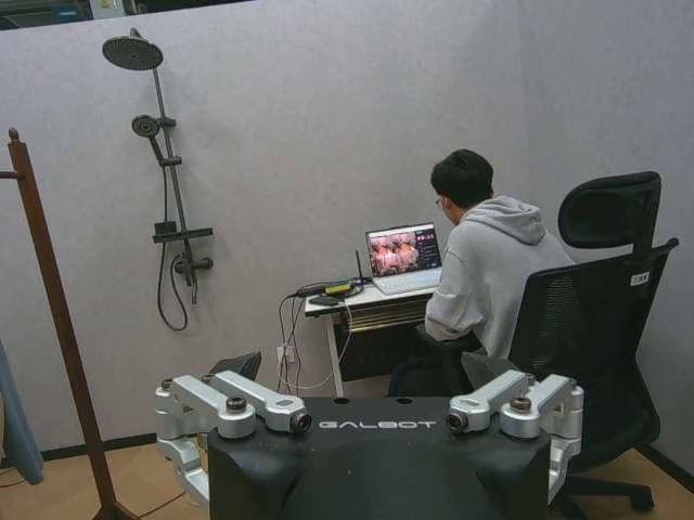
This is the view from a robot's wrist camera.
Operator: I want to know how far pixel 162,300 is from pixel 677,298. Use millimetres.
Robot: ~2253 millimetres.
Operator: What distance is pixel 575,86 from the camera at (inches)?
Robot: ~70.6 inches.
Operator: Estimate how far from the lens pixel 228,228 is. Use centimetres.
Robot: ~222.4 centimetres.
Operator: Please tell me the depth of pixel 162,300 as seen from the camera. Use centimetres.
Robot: ~225.4 centimetres.
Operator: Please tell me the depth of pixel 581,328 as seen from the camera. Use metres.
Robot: ~1.105 metres.
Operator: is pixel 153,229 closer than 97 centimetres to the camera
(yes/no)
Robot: No.
